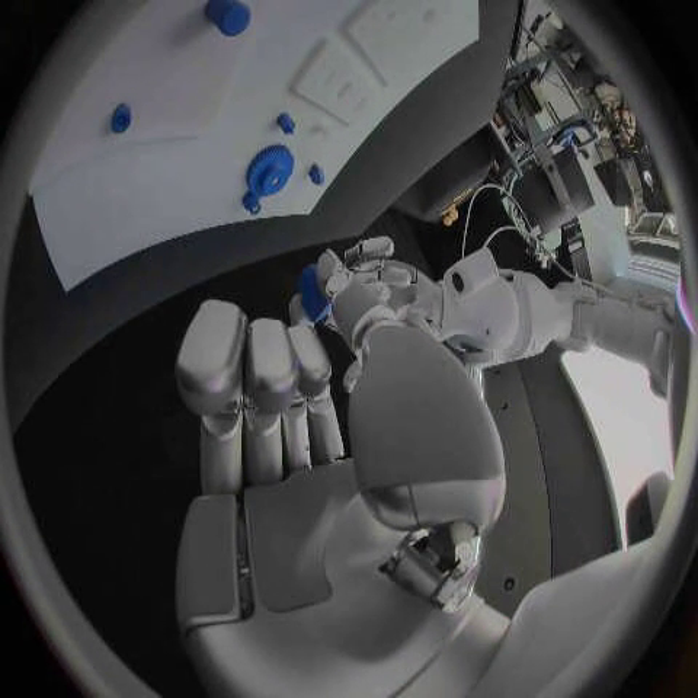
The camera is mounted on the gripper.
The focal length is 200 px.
Between the surface at x=493, y=393 and the surface at x=432, y=178, the nearer to the camera turns out to be the surface at x=432, y=178.
Relative to the camera, the surface at x=467, y=160 sits at a depth of 77.4 centimetres.
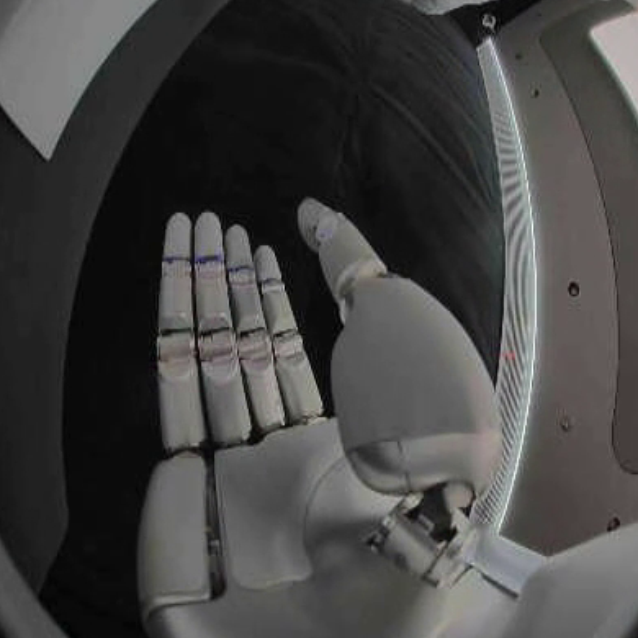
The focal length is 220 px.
Between the surface at x=233, y=62 and the surface at x=339, y=108, the nearer to the camera turns out to be the surface at x=233, y=62.
Relative to the camera, the surface at x=488, y=337 sits at a depth of 90.8 centimetres.
